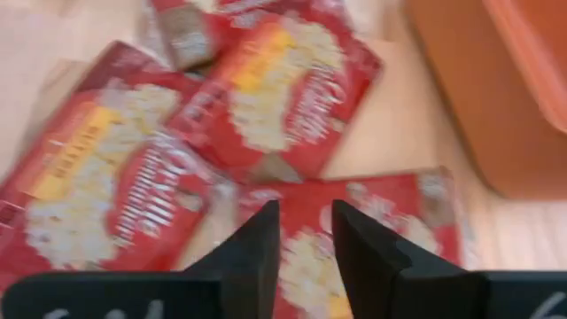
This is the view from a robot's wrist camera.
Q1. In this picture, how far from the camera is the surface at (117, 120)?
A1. 187mm.

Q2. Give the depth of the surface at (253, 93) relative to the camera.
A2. 213mm.

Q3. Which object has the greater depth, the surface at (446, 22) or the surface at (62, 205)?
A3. The surface at (446, 22).

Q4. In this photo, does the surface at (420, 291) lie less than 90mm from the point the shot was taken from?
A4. Yes.

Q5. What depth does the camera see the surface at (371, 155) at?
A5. 223mm.

